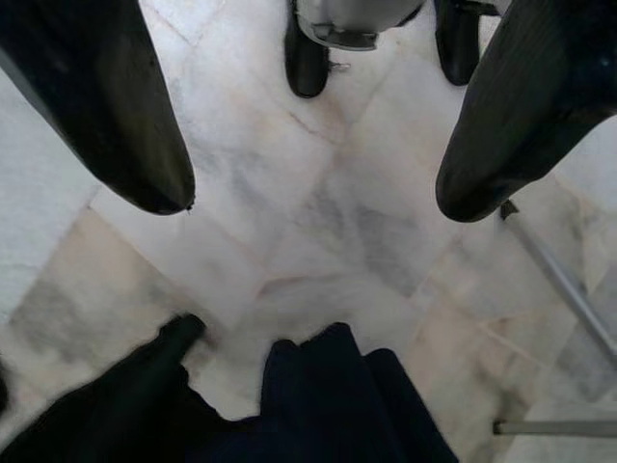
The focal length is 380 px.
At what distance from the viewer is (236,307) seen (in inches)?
25.27

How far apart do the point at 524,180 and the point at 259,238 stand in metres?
0.570

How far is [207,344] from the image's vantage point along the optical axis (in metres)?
0.644

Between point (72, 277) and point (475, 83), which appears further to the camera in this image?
point (72, 277)

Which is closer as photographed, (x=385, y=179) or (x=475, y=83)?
(x=475, y=83)

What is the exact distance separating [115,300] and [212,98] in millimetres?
354

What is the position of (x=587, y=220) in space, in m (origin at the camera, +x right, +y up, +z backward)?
(0.521, 0.029, -0.715)

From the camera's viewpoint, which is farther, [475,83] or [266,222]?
[266,222]

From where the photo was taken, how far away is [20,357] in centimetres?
60.3

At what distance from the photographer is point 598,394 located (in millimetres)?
821

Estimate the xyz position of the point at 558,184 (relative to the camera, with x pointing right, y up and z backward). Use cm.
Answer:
(45.0, 9.2, -69.0)

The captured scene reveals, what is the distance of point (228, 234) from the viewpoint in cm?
62.2

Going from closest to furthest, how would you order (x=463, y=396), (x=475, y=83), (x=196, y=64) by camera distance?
(x=475, y=83) → (x=196, y=64) → (x=463, y=396)

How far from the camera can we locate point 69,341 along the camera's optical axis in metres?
0.611

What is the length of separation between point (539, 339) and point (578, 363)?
12.5cm

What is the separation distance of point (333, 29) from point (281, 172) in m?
0.283

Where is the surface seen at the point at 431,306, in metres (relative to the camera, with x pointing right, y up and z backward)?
(0.221, -0.128, -0.698)

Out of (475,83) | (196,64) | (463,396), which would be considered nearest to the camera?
(475,83)

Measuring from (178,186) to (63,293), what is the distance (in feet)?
2.063

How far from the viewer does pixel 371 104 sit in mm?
617

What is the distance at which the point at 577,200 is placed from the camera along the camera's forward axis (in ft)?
2.305

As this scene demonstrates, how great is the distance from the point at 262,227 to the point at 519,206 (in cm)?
45.9

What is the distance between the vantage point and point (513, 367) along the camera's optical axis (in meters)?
0.762
